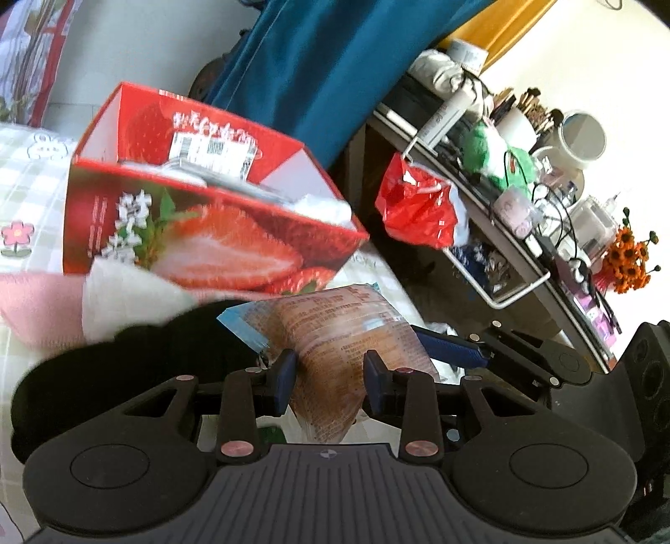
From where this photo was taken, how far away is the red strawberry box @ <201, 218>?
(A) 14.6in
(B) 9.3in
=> B
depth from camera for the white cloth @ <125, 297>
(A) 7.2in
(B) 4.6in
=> A
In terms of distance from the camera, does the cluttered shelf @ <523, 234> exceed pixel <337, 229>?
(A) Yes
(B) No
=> A
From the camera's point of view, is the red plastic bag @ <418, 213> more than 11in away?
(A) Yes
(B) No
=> A
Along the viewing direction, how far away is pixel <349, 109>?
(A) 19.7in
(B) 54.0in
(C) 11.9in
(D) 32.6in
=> A
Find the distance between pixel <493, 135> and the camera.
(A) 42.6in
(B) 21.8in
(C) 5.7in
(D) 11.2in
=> B
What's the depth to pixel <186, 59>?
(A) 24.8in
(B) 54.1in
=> B
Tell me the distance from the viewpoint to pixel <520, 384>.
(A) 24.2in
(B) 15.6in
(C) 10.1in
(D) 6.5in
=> D
